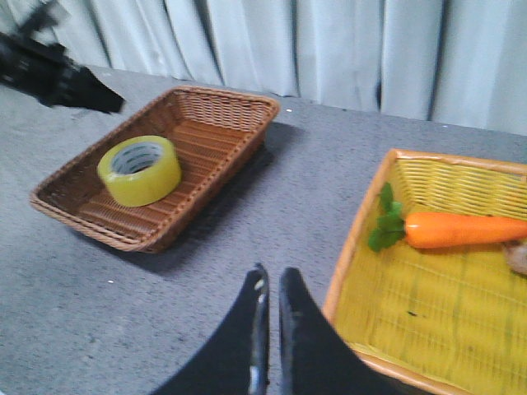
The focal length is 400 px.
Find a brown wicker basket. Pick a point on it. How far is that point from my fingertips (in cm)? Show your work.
Where the fingertips would meet: pixel (269, 298), depth ~ 11.7 cm
Brown wicker basket: pixel (215, 127), depth ~ 72.0 cm
Ahead = object depth - fingertip depth = 72.0 - 11.7 = 60.3 cm
Right of the fingertips ~ -9.3 cm
Down from the fingertips ~ -14.2 cm
Straight-line distance = sqrt(ahead**2 + right**2 + down**2) = sqrt(60.3**2 + (-9.3)**2 + (-14.2)**2) = 62.6 cm
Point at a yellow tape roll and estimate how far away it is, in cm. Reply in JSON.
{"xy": [149, 155], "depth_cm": 62.4}
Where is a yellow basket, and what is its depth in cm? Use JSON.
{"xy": [434, 318], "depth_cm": 40.1}
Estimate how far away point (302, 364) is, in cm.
6.9
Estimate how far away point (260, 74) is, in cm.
77.5
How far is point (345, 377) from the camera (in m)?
0.07
